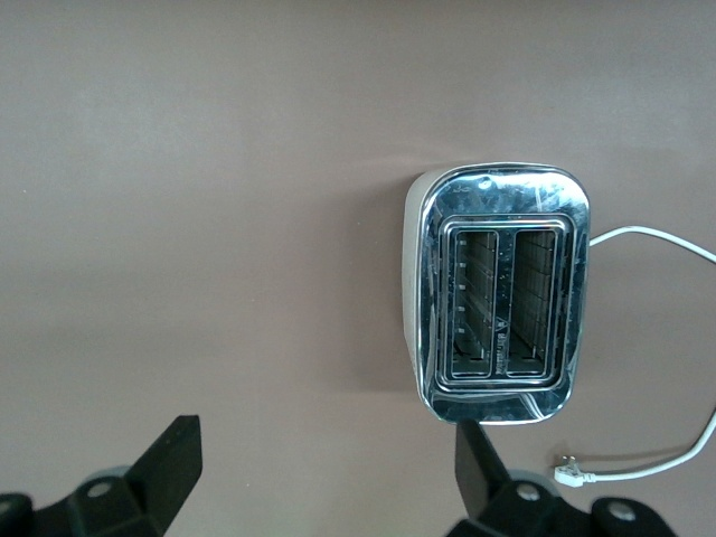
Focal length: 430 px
Kindly provide the distance between point x=223, y=196 and point x=58, y=275.
[1] 15.8 centimeters
[2] 25.2 centimeters
[3] 40.2 centimeters
-> 2
Kindly provide the distance between point x=398, y=506 and point x=311, y=110.
[1] 119.0 centimeters
[2] 57.8 centimeters
[3] 245.1 centimeters
-> 2
Kindly provide the distance between point x=10, y=222 and point x=373, y=123.
[1] 87.7 centimeters
[2] 48.8 centimeters
[3] 27.2 centimeters
[4] 157.4 centimeters
-> 2
I need to know if point x=223, y=196 is closer than 20 centimeters to the camera.
[1] No
[2] Yes
-> 1
Estimate the distance between the camera and point x=694, y=374.
[1] 59.9 centimeters
[2] 127.9 centimeters
[3] 28.0 centimeters
-> 1
What depth would a depth sensor at the camera report for point x=58, y=275?
[1] 30.5 centimeters
[2] 108.5 centimeters
[3] 57.6 centimeters
[4] 204.5 centimeters
-> 3
